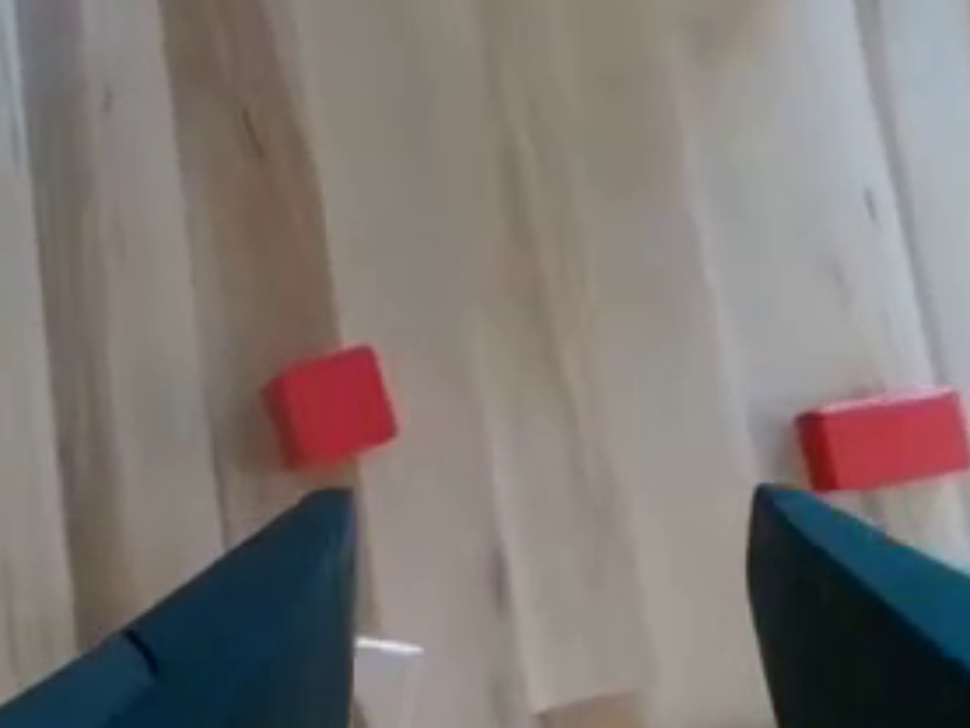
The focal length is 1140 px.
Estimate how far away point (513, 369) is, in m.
0.38
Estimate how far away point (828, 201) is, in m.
0.43
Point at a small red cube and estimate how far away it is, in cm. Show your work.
Location: (334, 407)
Opposite edges: (274, 429), (391, 392)
Apparent size = √((391 − 274)² + (429 − 392)²) = 123 px
Actual size ≈ 3.5 cm
Depth = focal length × actual size / apparent size = 1140 × 3.5 / 123 = 32.4 cm
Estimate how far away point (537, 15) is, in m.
0.41
